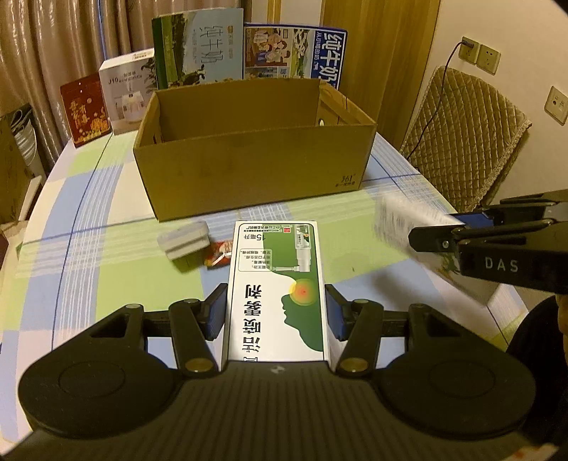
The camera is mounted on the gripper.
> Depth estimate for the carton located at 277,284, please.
0.141 meters.
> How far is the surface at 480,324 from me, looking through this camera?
0.266 meters.
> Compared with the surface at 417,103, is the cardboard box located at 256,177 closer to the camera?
Yes.
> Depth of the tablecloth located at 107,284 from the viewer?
0.288 meters.
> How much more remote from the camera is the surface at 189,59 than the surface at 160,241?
0.194 meters.
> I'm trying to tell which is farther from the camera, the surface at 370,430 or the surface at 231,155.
The surface at 231,155.
